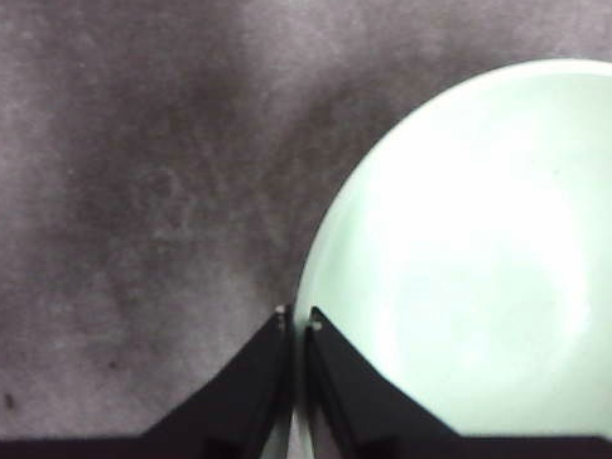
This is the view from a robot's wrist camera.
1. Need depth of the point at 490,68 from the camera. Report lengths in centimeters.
22 centimeters
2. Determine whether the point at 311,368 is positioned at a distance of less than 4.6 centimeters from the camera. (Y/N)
N
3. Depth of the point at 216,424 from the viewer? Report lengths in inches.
3 inches
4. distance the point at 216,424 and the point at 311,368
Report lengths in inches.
1 inch
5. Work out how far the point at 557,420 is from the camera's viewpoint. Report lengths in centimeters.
17 centimeters
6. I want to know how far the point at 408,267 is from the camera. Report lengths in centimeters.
17 centimeters
